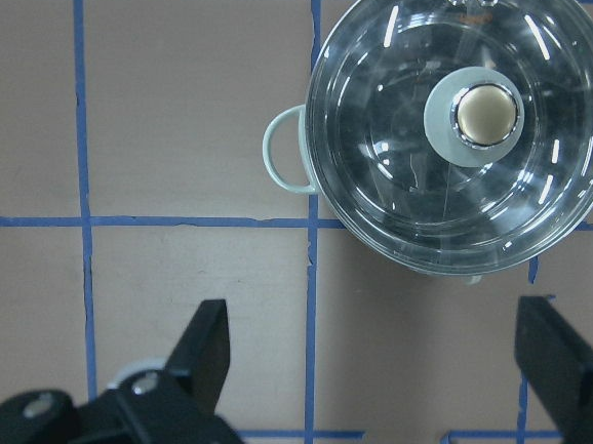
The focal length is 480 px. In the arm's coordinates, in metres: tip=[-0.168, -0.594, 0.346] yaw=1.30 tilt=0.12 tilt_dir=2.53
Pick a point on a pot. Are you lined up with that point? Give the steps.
Pot: at (462, 128)
Spot straight below the gripper: (347, 219)
Error right in the picture ≈ 0.071 m
Error up in the picture ≈ 0.065 m
Picture right, in the arm's axes = (cos(yaw), sin(yaw)) = (cos(1.30), sin(1.30)) = (0.267, 0.964)
Picture up, in the arm's axes = (-sin(yaw), cos(yaw)) = (-0.964, 0.267)
Move = error right * picture right + error up * picture up = 0.071 * (0.267, 0.964) + 0.065 * (-0.964, 0.267) = (-0.044, 0.086) m
New position = tip + move = (-0.168, -0.594) + (-0.044, 0.086) = (-0.212, -0.508) m
Length of the move = sqrt((-0.044)^2 + 0.086^2) = 0.097 m
Lined up (within 0.02 m)? 0.097 >= 0.02, so no
